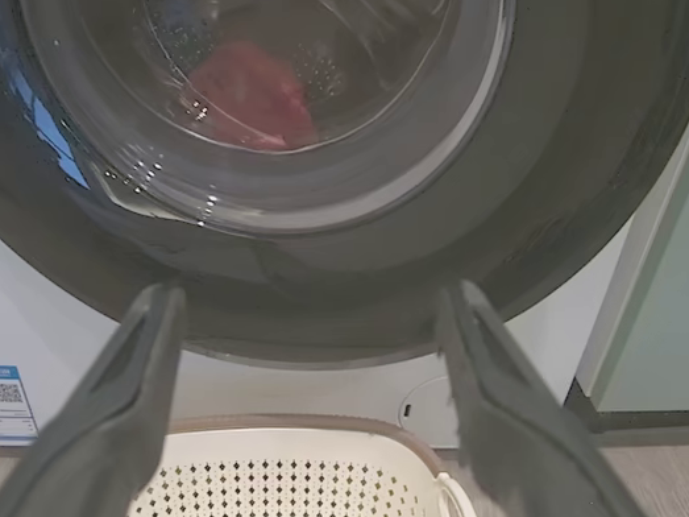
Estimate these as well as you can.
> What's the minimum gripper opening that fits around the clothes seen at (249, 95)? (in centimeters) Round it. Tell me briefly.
The real-world width of the clothes seen at (249, 95) is close to 6 cm.
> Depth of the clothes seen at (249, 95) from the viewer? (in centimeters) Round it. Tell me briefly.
From the lens, the clothes seen at (249, 95) is about 48 cm away.
